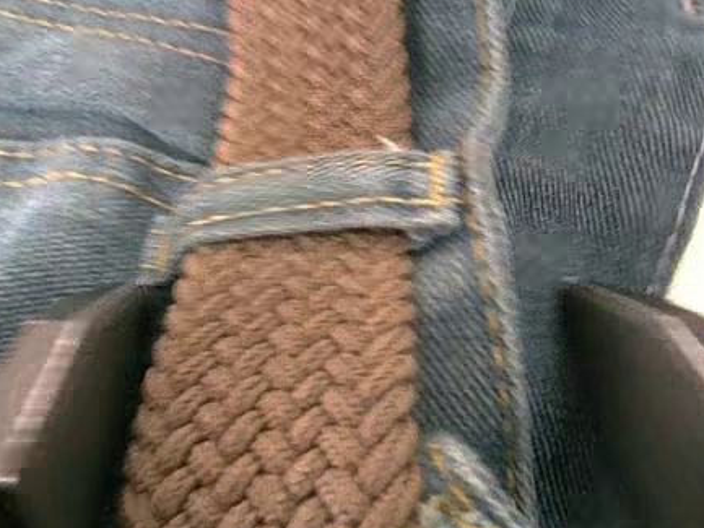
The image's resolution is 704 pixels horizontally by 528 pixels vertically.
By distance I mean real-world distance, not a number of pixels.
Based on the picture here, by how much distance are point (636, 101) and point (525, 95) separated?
1.9cm

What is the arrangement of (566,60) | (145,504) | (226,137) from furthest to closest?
(566,60) → (226,137) → (145,504)

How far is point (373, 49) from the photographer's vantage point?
0.329ft

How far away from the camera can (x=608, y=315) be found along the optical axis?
0.09 meters

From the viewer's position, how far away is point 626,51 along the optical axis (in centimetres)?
11.9

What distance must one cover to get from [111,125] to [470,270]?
0.07m

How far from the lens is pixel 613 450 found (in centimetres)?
8.7

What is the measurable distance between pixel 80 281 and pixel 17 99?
0.04m

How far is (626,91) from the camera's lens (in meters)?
0.12

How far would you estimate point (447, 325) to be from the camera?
8.7cm

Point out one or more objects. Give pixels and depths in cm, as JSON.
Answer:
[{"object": "braided belt", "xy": [290, 406], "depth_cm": 7.2}]

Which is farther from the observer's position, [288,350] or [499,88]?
[499,88]

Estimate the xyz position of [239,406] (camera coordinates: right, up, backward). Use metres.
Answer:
(-0.013, -0.016, -0.072)

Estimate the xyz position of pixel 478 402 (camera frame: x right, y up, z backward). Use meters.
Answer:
(0.016, -0.018, -0.085)

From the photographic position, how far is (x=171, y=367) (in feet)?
0.25

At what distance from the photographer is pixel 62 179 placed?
105 millimetres

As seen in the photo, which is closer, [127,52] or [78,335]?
[78,335]

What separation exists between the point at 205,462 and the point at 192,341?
0.051ft
